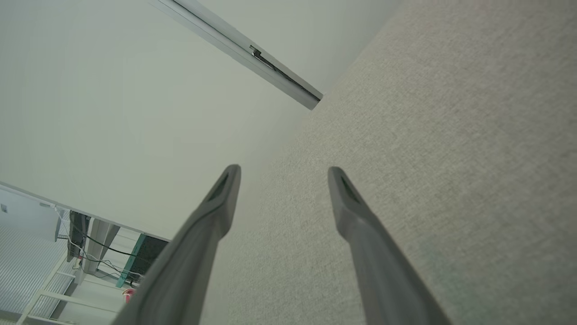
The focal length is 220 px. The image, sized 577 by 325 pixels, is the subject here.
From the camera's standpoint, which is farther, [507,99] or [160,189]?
[160,189]

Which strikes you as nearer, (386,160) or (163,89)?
(386,160)

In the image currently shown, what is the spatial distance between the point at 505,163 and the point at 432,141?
48 millimetres

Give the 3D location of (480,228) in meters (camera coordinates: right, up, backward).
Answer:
(0.107, -0.038, -0.117)

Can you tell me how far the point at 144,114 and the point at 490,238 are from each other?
85.6 cm

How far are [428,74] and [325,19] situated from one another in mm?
460

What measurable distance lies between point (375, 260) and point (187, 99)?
0.742m

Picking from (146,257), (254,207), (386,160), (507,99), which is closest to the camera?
(507,99)

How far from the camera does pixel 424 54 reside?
215 millimetres

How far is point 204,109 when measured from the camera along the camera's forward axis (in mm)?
705

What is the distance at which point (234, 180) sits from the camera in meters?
0.096

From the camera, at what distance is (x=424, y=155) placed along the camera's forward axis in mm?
163

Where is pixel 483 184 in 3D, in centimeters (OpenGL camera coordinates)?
(11.5, -1.4, -12.5)

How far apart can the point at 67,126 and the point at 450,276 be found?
105.4 cm

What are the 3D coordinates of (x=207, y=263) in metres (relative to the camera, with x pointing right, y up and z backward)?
(-0.026, -0.033, -0.070)

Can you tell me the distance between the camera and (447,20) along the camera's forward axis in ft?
0.692

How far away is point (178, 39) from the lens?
0.582m

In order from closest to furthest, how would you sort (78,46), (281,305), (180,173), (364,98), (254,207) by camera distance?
(281,305) → (364,98) → (254,207) → (78,46) → (180,173)

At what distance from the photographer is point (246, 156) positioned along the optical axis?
0.820m

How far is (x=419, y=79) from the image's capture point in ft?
0.668

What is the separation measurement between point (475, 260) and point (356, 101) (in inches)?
8.26

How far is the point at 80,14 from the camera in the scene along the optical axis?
53.5 centimetres

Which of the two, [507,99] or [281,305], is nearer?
[507,99]
